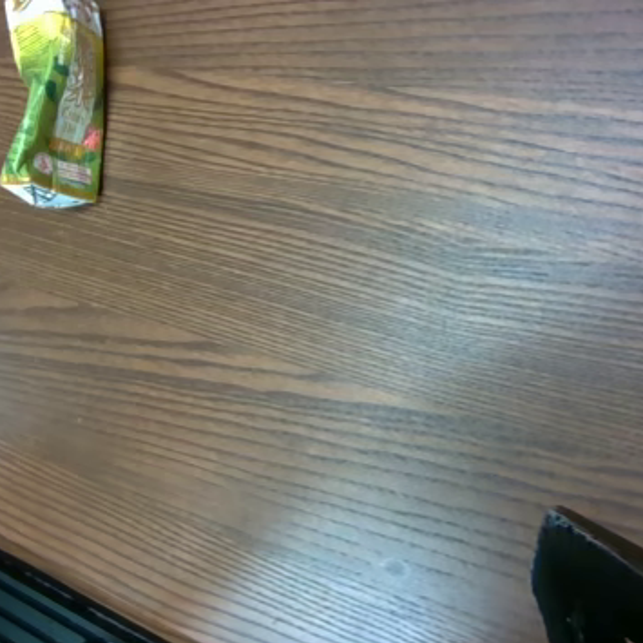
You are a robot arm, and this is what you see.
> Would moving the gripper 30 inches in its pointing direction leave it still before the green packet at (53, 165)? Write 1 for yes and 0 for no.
0
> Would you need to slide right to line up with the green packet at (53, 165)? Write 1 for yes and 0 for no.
0
